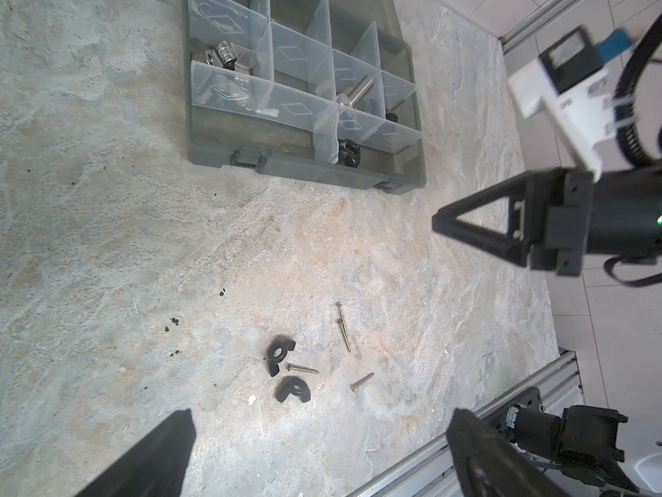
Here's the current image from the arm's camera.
Q: Please tell me the depth of the point at (534, 317) as seen from the camera.
[A] 60.3cm
[B] 27.5cm
A: A
Q: Tell me the distance from the viewpoint to the point at (552, 226).
[A] 19.7cm
[B] 37.7cm
[C] 10.3cm
A: A
Q: distance the point at (1, 314) and the point at (343, 419)
[A] 17.8cm
[B] 31.7cm
[C] 10.0cm
A: B
Q: Quick one: the point at (309, 91) nearer the lens than the point at (41, 127)?
[A] Yes
[B] No
A: B
Q: If I drew a straight line from the point at (41, 451) to the point at (309, 91), how long would it be?
[A] 41.4cm
[B] 27.3cm
A: A
Q: What's the distance to the point at (343, 419) from the camera position?
[A] 58.8cm
[B] 31.6cm
A: B
Q: What distance is the point at (1, 314) from the camera at?
[A] 10.7cm
[B] 18.6cm
A: B
